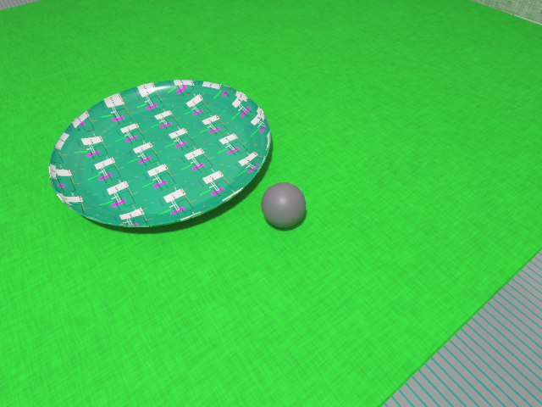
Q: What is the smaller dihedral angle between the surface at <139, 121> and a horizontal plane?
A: about 0 degrees
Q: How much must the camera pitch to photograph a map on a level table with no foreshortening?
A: about 39 degrees
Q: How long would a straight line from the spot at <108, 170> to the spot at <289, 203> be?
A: about 244 millimetres
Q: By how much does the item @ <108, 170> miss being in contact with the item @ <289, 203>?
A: about 24 millimetres
